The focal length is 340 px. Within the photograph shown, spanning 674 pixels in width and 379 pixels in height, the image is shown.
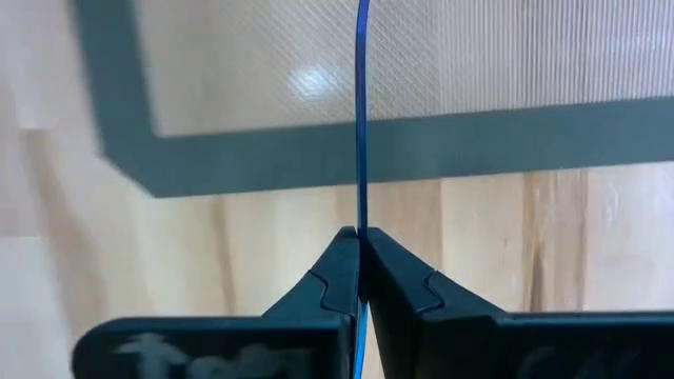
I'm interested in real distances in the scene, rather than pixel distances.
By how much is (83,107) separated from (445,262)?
0.16 m

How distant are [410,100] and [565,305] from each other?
108 millimetres

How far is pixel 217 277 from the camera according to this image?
0.489 feet

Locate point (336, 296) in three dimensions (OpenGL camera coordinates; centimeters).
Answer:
(0.0, -2.0, -6.4)

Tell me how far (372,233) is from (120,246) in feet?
0.38

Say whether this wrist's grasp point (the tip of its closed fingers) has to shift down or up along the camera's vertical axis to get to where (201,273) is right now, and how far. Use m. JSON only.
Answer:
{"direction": "down", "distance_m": 0.019}

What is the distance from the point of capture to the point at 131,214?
0.479 ft

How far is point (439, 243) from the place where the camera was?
0.14 m

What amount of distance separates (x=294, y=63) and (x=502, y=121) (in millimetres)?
83

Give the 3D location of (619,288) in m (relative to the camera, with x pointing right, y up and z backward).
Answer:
(0.118, -0.042, -0.140)

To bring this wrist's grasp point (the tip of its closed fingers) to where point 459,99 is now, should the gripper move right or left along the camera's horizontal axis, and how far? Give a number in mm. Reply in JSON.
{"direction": "right", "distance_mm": 37}

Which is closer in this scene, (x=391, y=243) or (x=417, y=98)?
(x=391, y=243)

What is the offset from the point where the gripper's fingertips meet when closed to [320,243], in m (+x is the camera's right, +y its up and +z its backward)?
(-0.017, -0.005, -0.035)

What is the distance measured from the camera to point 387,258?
3.24 inches

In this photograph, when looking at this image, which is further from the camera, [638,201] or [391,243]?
[638,201]

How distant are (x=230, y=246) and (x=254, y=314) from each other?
1.38 inches

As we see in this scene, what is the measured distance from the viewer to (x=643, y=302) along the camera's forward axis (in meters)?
0.14

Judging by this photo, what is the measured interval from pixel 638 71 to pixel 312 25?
0.12m

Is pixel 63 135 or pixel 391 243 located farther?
pixel 63 135

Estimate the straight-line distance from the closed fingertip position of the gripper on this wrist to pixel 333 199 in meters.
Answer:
0.04

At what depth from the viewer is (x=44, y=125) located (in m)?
0.14

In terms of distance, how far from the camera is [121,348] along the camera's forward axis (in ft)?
0.11

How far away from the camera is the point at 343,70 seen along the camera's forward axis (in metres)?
0.13

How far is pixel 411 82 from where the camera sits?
13.0cm

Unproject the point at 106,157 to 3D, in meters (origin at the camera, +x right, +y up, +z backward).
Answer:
(-0.095, 0.013, -0.142)
